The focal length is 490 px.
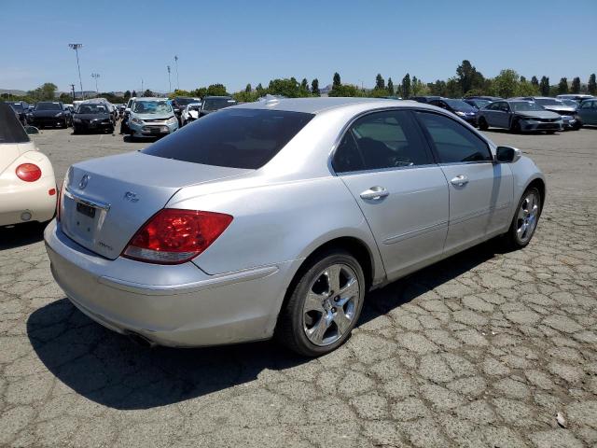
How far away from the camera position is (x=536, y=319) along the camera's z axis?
3580mm

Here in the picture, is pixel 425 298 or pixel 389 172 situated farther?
pixel 425 298

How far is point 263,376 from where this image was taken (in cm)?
284

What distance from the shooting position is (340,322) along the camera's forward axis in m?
3.10

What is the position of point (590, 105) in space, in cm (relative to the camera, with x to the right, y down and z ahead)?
(1472, -601, 2459)

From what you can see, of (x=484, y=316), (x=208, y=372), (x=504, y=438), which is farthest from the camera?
(x=484, y=316)

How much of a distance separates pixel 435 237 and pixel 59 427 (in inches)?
106

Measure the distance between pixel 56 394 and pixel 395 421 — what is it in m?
1.82

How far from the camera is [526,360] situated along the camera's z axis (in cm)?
303

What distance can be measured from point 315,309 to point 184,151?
1.33 m

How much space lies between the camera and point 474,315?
3.65 meters

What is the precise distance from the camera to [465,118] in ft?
76.1

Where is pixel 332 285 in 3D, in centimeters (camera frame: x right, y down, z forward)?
(21, 37, 298)

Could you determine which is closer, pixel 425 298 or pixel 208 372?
pixel 208 372

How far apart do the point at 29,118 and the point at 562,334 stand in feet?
101

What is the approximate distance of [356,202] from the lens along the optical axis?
9.78 ft

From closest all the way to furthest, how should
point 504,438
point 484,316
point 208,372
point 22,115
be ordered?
point 504,438 → point 208,372 → point 484,316 → point 22,115

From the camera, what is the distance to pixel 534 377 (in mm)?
2848

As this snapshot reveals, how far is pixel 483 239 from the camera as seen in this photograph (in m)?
4.36

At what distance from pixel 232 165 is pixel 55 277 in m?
1.35

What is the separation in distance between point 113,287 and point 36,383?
2.84 ft

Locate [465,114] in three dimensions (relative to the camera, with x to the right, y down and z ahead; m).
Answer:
(8.07, -5.31, 23.61)

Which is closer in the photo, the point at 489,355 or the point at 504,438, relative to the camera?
the point at 504,438
